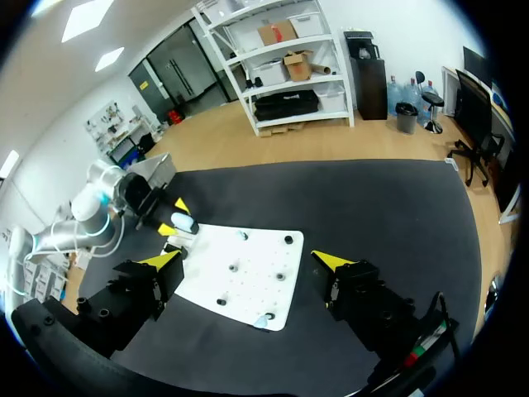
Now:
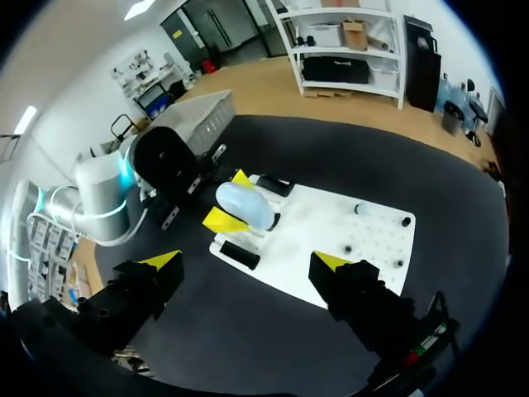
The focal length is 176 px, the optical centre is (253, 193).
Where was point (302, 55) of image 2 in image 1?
[253, 96]
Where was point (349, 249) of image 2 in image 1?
[235, 267]
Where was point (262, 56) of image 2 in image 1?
[222, 102]
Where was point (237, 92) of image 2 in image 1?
[200, 141]
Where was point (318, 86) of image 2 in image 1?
[271, 125]
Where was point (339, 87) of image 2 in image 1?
[290, 121]
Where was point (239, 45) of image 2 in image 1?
[201, 92]
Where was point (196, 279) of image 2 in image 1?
hidden
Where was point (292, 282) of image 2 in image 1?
[198, 294]
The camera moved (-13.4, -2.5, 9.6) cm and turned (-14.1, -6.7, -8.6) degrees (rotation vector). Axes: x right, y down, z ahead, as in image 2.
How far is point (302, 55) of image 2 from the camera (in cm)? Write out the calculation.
Same point in image 1: (253, 96)
Lens distortion: too large to triangulate
Estimated depth ≈ 159.5 cm
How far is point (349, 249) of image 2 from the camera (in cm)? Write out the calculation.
Same point in image 1: (235, 267)
Lens distortion: too large to triangulate
Estimated depth ≈ 19.4 cm
